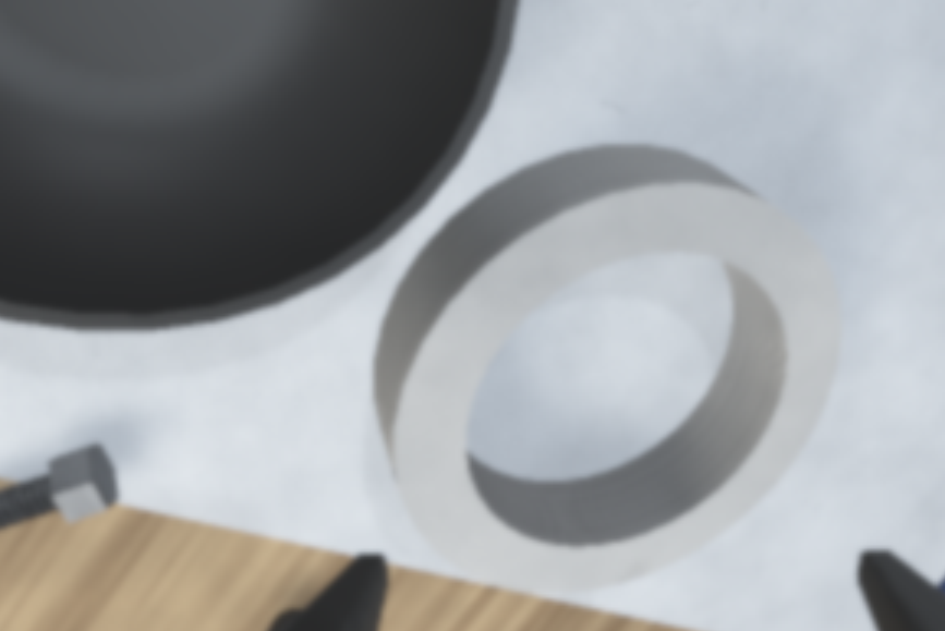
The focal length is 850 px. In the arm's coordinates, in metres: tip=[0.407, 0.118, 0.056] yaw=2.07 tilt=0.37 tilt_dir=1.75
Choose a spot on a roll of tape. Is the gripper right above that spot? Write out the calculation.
Roll of tape: pixel (521, 266)
Spot straight below the gripper: (494, 341)
Gap right in the image ≈ -0.001 m
Gap up in the image ≈ 0.031 m
Image right, in the arm's axes = (cos(yaw), sin(yaw)) = (cos(2.07), sin(2.07)) = (-0.479, 0.878)
Image up, in the arm's axes = (-sin(yaw), cos(yaw)) = (-0.878, -0.479)
Move = gap right × image right + gap up × image up = -0.001 × (-0.479, 0.878) + 0.031 × (-0.878, -0.479) = (-0.027, -0.016) m
Goal = tip + move = (0.407, 0.118) + (-0.027, -0.016) = (0.380, 0.102) m
Length of the move = √((-0.027)² + (-0.016)²) = 0.031 m
Lined up (within 0.02 m)? 0.031 ≥ 0.02, so no
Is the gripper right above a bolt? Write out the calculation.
Bolt: pixel (67, 488)
Spot straight below the gripper: (494, 341)
Gap right in the image ≈ -0.087 m
Gap up in the image ≈ -0.004 m
Image right, in the arm's axes = (cos(yaw), sin(yaw)) = (cos(2.07), sin(2.07)) = (-0.479, 0.878)
Image up, in the arm's axes = (-sin(yaw), cos(yaw)) = (-0.878, -0.479)
Move = gap right × image right + gap up × image up = -0.087 × (-0.479, 0.878) + (-0.004) × (-0.878, -0.479) = (0.045, -0.074) m
Goal = tip + move = (0.407, 0.118) + (0.045, -0.074) = (0.452, 0.044) m
Length of the move = √(0.045² + (-0.074)²) = 0.087 m
Lined up (within 0.02 m)? 0.087 ≥ 0.02, so no
